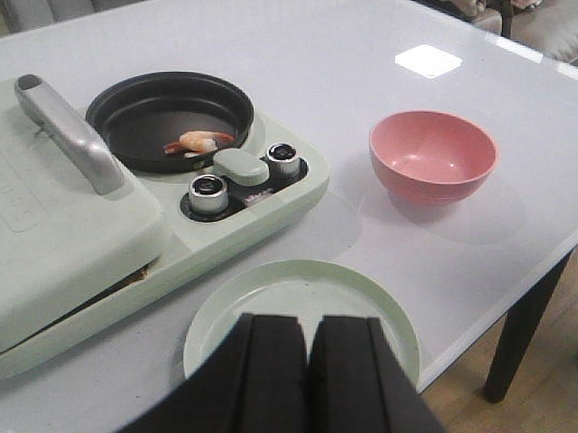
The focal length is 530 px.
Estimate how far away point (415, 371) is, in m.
0.417
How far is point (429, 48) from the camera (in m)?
0.870
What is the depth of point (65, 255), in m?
0.372
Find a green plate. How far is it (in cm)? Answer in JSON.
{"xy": [306, 289], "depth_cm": 48.4}
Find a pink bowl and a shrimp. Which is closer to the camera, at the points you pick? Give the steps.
Pink bowl: pixel (432, 158), depth ~ 61.4 cm
Shrimp: pixel (199, 141), depth ~ 52.1 cm
Depths: 52.1 < 61.4
Answer: shrimp
